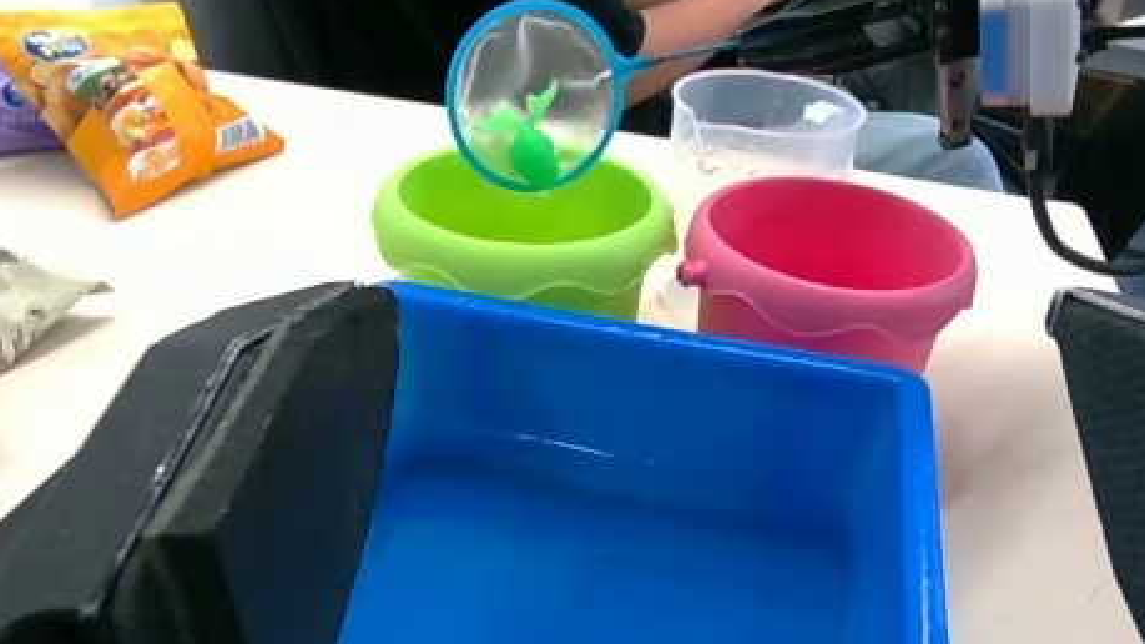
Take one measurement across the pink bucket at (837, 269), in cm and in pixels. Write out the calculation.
Real size ≈ 10.8 cm
Endpoints: (689, 242), (974, 295)
Apparent size = √((974 − 689)² + (295 − 242)²) = 290 px
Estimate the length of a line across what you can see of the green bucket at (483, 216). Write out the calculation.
Real size ≈ 11.3 cm
Endpoints: (381, 199), (674, 249)
Apparent size = √((674 − 381)² + (249 − 199)²) = 297 px
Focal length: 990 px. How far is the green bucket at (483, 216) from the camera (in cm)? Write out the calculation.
Depth = focal length × real size ÷ apparent size = 990 × 11.3 ÷ 297 = 37.7 cm
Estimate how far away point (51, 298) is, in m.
0.435
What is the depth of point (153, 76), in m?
0.570
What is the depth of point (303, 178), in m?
0.637
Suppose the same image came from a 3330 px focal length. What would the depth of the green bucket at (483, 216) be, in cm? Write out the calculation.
Depth = focal length × real size ÷ apparent size = 3330 × 11.3 ÷ 297 = 126.7 cm
